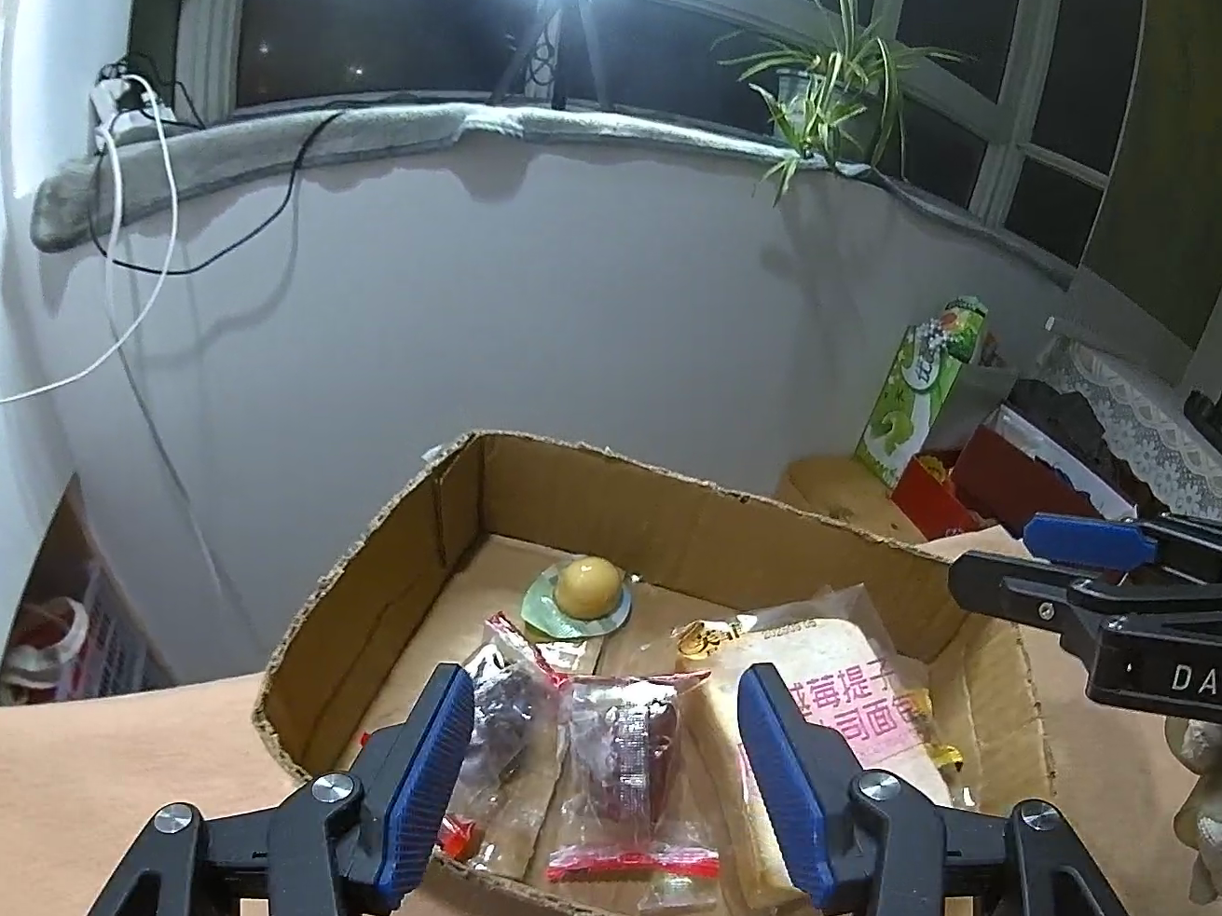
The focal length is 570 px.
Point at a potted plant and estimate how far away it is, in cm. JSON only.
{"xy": [837, 111], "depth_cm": 41.7}
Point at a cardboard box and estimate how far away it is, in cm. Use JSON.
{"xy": [454, 553], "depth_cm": 25.8}
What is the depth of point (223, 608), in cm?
64.1
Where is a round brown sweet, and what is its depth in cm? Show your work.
Position in the image: (588, 586)
Opposite edges: (556, 582), (620, 595)
Size in pixels = √((620 - 556)² + (595 - 582)²) = 65 px
Real size ≈ 2.8 cm
Depth = focal length · real size / size in pixels = 570 · 2.8 / 65 = 24.6 cm
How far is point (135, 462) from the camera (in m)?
0.469
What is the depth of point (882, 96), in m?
0.448
